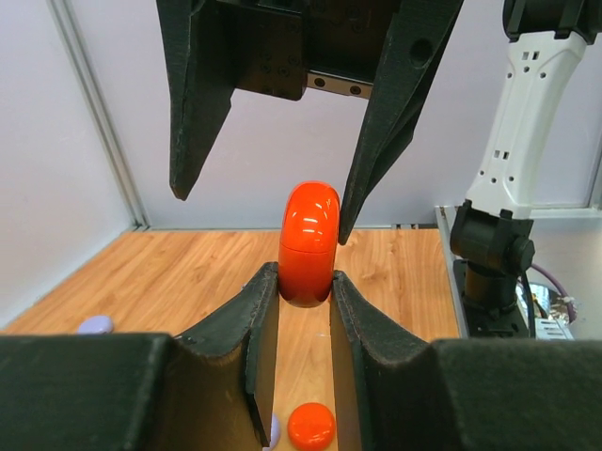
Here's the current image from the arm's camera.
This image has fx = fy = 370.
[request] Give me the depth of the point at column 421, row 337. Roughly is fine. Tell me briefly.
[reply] 47 cm from the camera.
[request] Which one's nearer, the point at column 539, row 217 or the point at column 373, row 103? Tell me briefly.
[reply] The point at column 373, row 103, I think.
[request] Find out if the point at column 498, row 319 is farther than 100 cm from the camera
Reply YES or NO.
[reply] NO
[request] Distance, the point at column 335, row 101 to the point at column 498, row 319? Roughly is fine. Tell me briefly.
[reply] Looks like 49 cm.
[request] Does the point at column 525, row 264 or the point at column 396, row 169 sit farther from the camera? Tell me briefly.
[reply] It would be the point at column 396, row 169.
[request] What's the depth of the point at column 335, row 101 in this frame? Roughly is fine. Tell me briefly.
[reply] Approximately 73 cm.
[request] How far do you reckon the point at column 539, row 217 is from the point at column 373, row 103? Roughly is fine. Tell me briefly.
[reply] Straight line: 70 cm.
